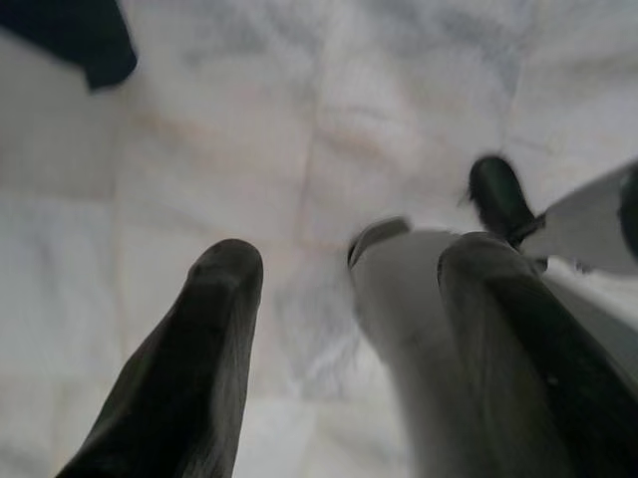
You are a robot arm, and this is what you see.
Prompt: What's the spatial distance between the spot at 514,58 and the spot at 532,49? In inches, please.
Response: 1.1 in

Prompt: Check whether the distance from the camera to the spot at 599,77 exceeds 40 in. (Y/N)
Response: N

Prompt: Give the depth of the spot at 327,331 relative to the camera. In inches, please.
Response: 24.6 in

